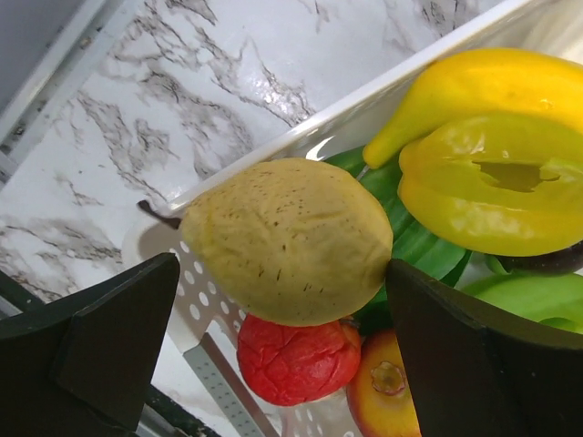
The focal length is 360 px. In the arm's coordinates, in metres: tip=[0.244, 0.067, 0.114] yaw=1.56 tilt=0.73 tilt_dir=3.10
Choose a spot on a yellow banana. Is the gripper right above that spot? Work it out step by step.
Yellow banana: pixel (492, 81)
Going straight down, the gripper lands at: (278, 267)
Offset right in the picture ≈ 0.089 m
Offset up in the picture ≈ 0.077 m
Picture right, in the arm's axes = (cos(yaw), sin(yaw)) = (cos(1.56), sin(1.56)) = (0.011, 1.000)
Picture up, in the arm's axes = (-sin(yaw), cos(yaw)) = (-1.000, 0.011)
Move = offset right * picture right + offset up * picture up = 0.089 * (0.011, 1.000) + 0.077 * (-1.000, 0.011) = (-0.076, 0.090) m
Goal = tip + move = (0.244, 0.067) + (-0.076, 0.090) = (0.168, 0.157) m
Length of the move = sqrt((-0.076)^2 + 0.090^2) = 0.118 m
Lined up (within 0.02 m)? 0.118 >= 0.02, so no
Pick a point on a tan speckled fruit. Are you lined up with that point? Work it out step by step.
Tan speckled fruit: pixel (282, 233)
Going straight down, the gripper lands at: (278, 267)
Offset right in the picture ≈ 0.002 m
Offset up in the picture ≈ 0.018 m
Picture right, in the arm's axes = (cos(yaw), sin(yaw)) = (cos(1.56), sin(1.56)) = (0.011, 1.000)
Picture up, in the arm's axes = (-sin(yaw), cos(yaw)) = (-1.000, 0.011)
Move = offset right * picture right + offset up * picture up = 0.002 * (0.011, 1.000) + 0.018 * (-1.000, 0.011) = (-0.018, 0.002) m
Goal = tip + move = (0.244, 0.067) + (-0.018, 0.002) = (0.226, 0.069) m
Length of the move = sqrt((-0.018)^2 + 0.002^2) = 0.018 m
Lined up (within 0.02 m)? 0.018 < 0.02, so yes
